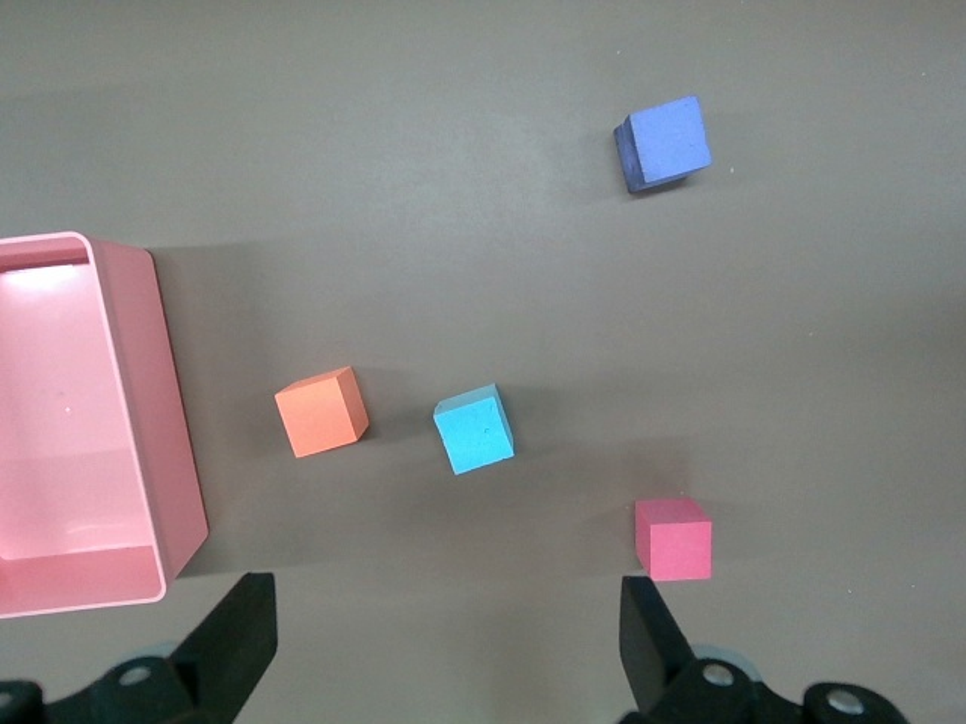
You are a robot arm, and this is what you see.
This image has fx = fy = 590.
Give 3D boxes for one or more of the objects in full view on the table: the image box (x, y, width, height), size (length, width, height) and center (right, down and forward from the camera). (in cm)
- light blue cube: [614, 97, 97, 96], [6.5, 6.1, 6.2], [15.3, -18.7, 51.3] cm
- orange cube: [275, 367, 93, 90], [6.7, 6.6, 6.2], [-14.6, 4.2, 55.3] cm

